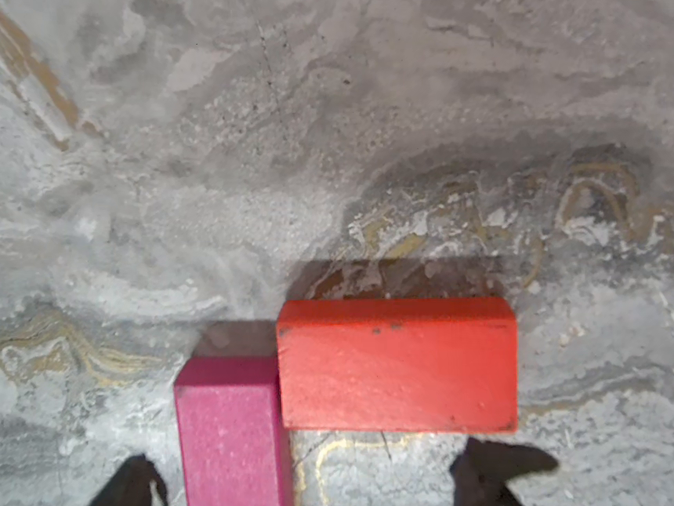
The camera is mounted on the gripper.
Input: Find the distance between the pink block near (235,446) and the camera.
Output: 0.143 metres from the camera.
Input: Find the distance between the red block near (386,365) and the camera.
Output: 0.134 metres from the camera.
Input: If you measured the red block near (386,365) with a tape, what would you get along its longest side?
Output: Best guess, 0.059 metres.
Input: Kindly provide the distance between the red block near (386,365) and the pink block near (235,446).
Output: Around 0.047 metres, point to point.
